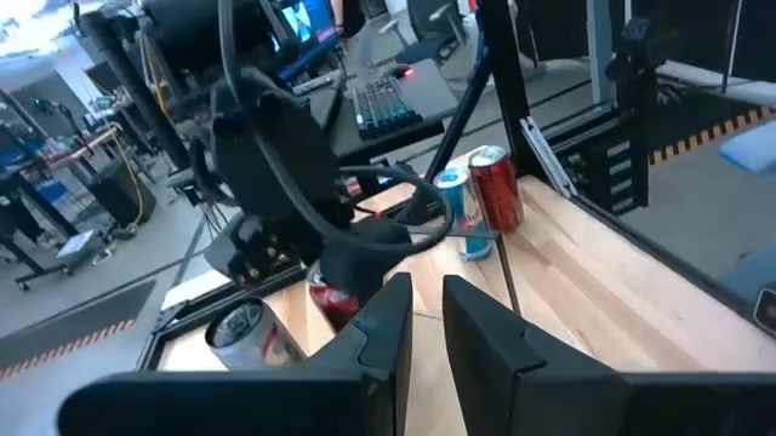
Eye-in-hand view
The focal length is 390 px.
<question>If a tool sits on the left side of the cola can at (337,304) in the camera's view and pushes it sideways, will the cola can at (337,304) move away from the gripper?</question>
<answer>No.</answer>
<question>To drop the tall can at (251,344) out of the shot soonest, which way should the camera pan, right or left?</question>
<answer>Right.</answer>
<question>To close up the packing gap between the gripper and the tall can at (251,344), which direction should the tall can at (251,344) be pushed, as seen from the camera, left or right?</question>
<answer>Right.</answer>
